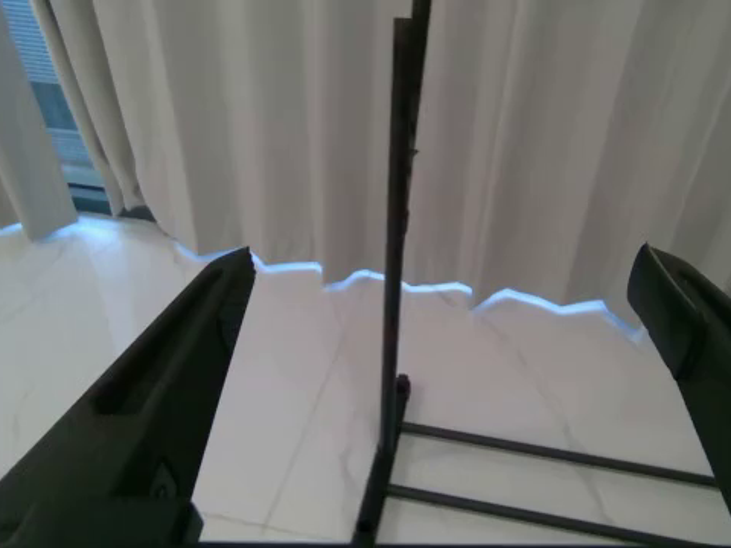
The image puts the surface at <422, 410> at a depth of 103.2 cm.
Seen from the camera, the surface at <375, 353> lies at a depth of 117.5 cm.
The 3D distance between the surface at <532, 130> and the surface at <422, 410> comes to 68.0 cm.
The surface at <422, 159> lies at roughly 118.8 cm from the camera.
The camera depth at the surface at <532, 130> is 112.1 cm.
